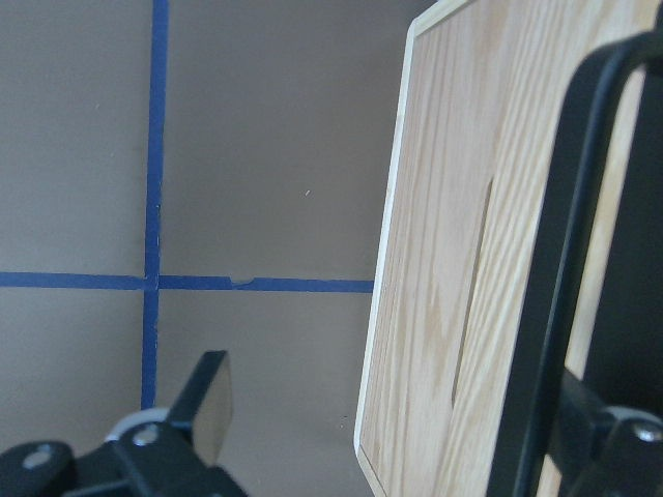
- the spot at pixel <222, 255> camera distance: 0.346 m
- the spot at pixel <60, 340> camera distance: 0.330 m
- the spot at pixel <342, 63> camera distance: 0.343 m
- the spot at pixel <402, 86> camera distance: 0.352 m
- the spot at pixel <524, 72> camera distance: 0.208 m
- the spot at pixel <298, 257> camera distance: 0.360 m
